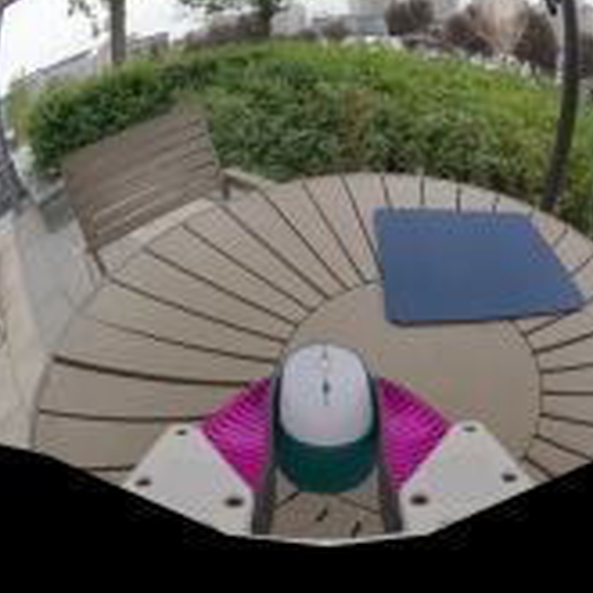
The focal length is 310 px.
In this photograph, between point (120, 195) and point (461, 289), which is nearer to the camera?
point (461, 289)

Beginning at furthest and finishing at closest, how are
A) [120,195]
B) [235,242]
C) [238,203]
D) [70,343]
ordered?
[120,195] → [238,203] → [235,242] → [70,343]

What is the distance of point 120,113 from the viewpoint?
90.12 inches

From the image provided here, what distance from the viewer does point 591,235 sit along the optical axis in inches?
41.08

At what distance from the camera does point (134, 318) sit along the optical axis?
1.047 feet

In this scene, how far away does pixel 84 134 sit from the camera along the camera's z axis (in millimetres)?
2105

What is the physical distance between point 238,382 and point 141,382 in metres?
0.10

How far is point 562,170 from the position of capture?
554 millimetres

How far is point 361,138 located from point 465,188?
133.7 cm

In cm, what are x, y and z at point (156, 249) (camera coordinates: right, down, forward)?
(-19.9, -6.1, 41.0)

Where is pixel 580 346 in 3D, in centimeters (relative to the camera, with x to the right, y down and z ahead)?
(28.5, 6.4, 21.8)

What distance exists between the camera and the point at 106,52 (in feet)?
8.72

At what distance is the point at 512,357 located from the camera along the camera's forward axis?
23.4 cm

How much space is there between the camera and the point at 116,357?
27.9 centimetres

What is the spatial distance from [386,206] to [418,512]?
1.413 feet

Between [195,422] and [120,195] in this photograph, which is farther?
[120,195]

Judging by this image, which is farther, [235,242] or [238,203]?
[238,203]

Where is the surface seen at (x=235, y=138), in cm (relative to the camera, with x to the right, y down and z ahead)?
(-46.0, -110.7, 201.3)

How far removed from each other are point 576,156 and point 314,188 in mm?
1410

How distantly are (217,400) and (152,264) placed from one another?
0.23 meters

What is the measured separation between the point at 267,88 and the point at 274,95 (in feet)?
0.36

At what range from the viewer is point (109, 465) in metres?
0.20

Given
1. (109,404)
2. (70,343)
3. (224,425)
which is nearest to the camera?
(224,425)
